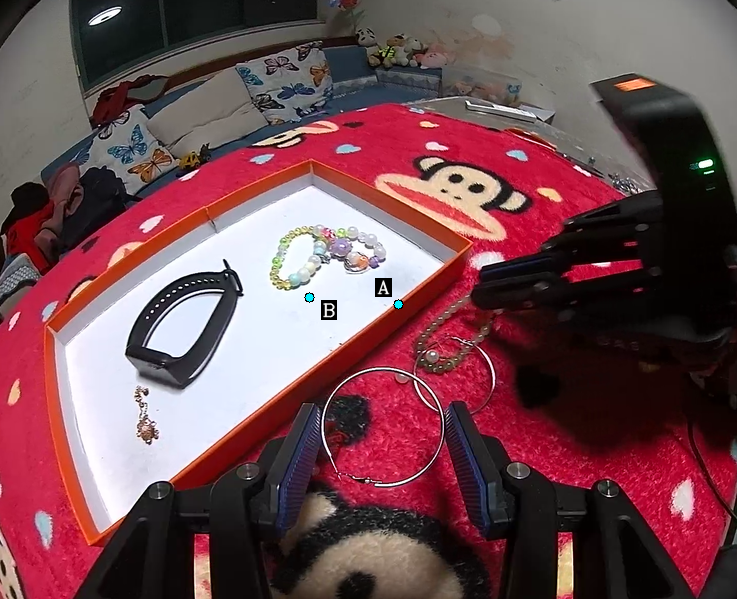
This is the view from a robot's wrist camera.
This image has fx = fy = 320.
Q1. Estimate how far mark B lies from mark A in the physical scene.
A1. ~71 millimeters

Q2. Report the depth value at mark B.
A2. ~214 millimeters

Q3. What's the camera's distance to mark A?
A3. ~171 millimeters

